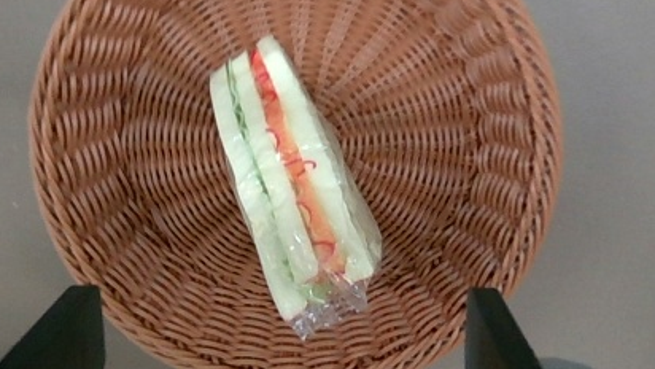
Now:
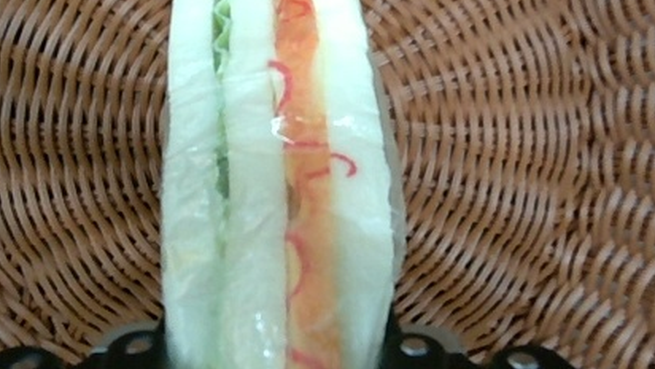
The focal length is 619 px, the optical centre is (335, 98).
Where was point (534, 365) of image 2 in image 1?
on the gripper
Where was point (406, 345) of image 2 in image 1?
on the gripper
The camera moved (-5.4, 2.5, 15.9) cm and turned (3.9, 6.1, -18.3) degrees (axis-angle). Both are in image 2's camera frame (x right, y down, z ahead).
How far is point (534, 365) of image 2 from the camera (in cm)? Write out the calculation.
Match in image 1: it moves with the camera, so can't triangulate
Depth by eye ~ 10.8 cm
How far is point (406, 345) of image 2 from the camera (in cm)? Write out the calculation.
Match in image 1: it moves with the camera, so can't triangulate
Depth by eye ~ 11.7 cm
